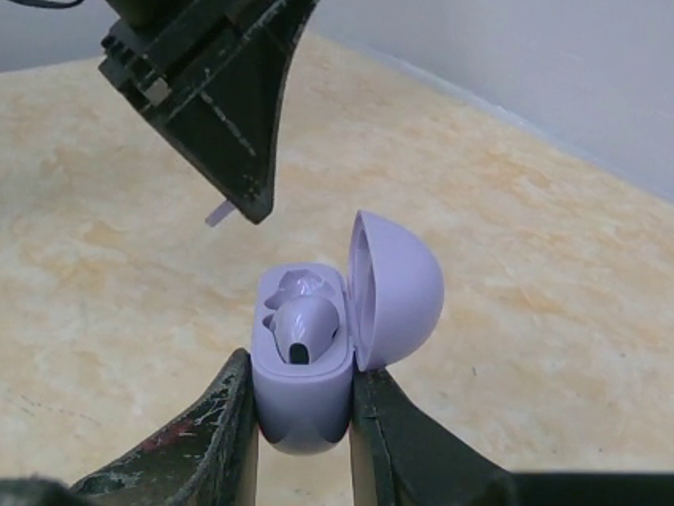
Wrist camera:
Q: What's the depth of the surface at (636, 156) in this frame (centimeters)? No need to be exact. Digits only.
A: 63
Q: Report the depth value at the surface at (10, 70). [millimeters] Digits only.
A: 713
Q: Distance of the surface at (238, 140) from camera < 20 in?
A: yep
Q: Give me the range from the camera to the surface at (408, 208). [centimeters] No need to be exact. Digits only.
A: 53
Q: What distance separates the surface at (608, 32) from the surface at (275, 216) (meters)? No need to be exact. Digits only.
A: 0.38
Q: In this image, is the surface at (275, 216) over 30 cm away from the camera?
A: yep
